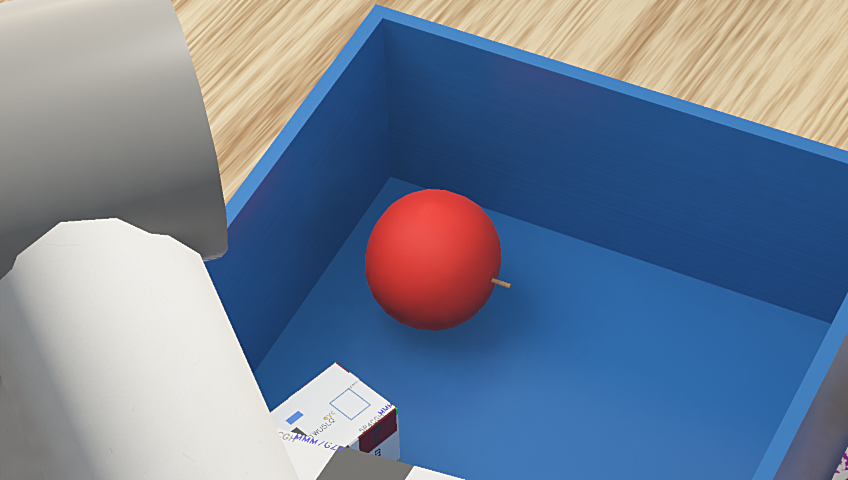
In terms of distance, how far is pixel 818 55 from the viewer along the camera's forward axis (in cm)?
152.8

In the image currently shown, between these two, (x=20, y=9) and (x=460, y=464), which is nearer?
(x=20, y=9)

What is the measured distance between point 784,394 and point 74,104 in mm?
742

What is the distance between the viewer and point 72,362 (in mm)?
672

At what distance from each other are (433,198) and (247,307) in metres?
0.110

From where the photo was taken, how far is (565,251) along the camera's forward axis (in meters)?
1.423

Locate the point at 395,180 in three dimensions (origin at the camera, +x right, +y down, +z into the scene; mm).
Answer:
(-16, -33, 1462)

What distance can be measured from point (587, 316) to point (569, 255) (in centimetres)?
4.4

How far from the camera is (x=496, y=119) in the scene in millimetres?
1393

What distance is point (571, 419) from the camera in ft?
4.406

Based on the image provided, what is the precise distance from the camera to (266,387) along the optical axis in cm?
136.3

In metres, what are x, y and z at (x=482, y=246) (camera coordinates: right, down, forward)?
(0.030, 0.003, 1.347)

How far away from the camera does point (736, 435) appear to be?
4.374 feet

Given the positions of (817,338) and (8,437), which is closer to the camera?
(8,437)

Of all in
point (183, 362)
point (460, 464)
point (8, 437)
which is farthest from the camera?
point (460, 464)

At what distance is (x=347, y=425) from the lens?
127.5 cm

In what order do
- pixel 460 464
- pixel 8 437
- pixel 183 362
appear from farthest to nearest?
pixel 460 464
pixel 8 437
pixel 183 362

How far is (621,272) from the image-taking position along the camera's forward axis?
55.55 inches

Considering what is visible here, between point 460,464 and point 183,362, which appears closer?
point 183,362

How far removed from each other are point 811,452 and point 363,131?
1.026 ft

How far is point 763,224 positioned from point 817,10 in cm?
24.3

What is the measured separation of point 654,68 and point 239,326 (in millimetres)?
327

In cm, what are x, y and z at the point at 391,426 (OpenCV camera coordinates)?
(-1.6, 9.0, 128.8)
